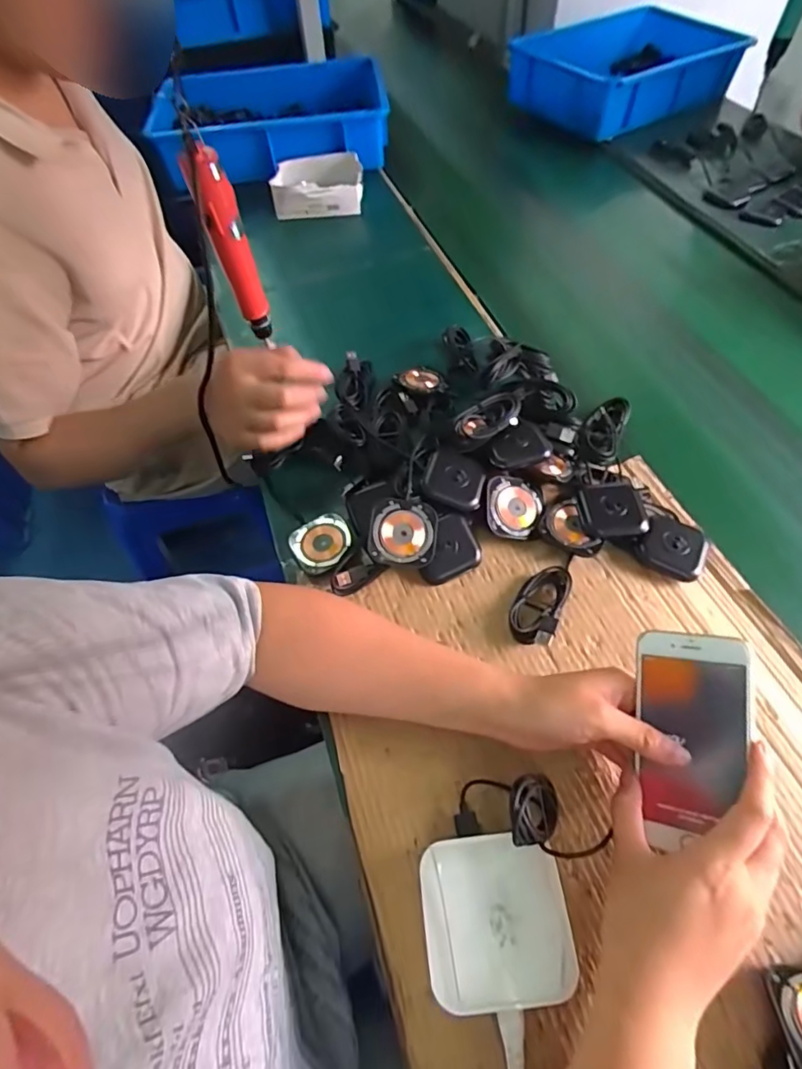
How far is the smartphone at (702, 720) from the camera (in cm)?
34.3
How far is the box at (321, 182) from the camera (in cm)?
88.7
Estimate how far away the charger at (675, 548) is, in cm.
49.2
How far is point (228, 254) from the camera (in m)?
0.539
